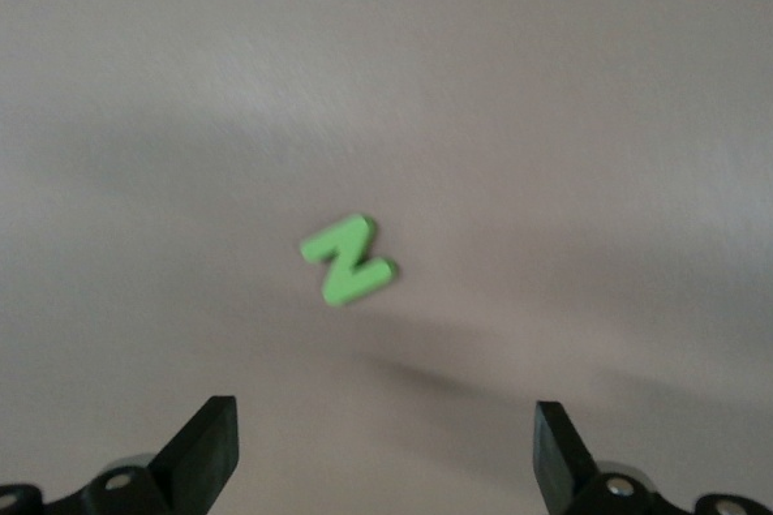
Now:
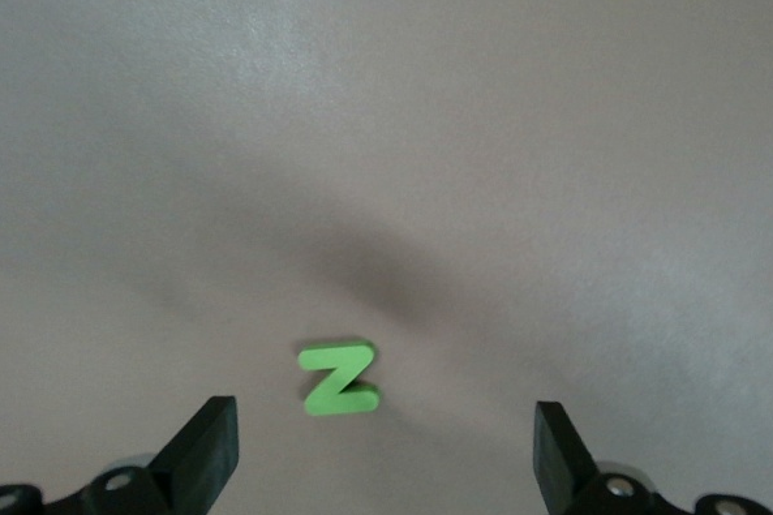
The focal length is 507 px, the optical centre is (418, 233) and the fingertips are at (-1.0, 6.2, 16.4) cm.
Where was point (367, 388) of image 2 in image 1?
[378, 260]
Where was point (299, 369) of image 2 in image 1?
[304, 263]
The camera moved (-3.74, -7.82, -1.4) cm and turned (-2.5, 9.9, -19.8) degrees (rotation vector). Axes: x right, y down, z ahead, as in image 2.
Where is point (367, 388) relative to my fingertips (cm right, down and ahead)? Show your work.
In image 1: (378, 260)
Lens distortion: small
Corrected for the turn = (378, 260) rotated by (2.5, -9.9, 19.8) degrees = (286, 208)
Shift in y = 208 - 388 = -180 px
Pixels from centre = 208 - 233 = -25 px
Depth = (focal length · move down - pixels from centre · move ahead) / shift = (507 · (-7.82) - (-25) · (-1.4)) / (-180) = (-3964.74 - 35) / (-180) = -3999.74 / (-180) = 22.2 cm
Right of the camera = (x - centre x) · depth / focal length = (367 - 418) · 22.2 / 507 = -2.2 cm
Down from the camera = (y - centre y) · depth / focal length = (388 - 233) · 22.2 / 507 = 6.8 cm
From the fingertips = (right, down, depth) - fingertips = (-2.2, 6.8, 22.2) - (-1.0, 6.2, 16.4) = (-1.2, 0.6, 5.8) cm
Between the fingers? no
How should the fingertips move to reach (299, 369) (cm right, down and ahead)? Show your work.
In image 1: (304, 263)
Lens distortion: small
Corrected for the turn = (304, 263) rotated by (2.5, -9.9, 19.8) degrees = (209, 184)
Shift in y = 184 - 369 = -185 px
Pixels from centre = 184 - 233 = -49 px
Depth = (focal length · move down - pixels from centre · move ahead) / shift = (507 · (-7.82) - (-49) · (-1.4)) / (-185) = (-3964.74 - 68.6) / (-185) = -4033.34 / (-185) = 21.8 cm
Right of the camera = (x - centre x) · depth / focal length = (299 - 418) · 21.8 / 507 = -5.1 cm
Down from the camera = (y - centre y) · depth / focal length = (369 - 233) · 21.8 / 507 = 5.8 cm
From the fingertips = (right, down, depth) - fingertips = (-5.1, 5.8, 21.8) - (-1.0, 6.2, 16.4) = (-4.1, -0.4, 5.4) cm
Between the fingers? no
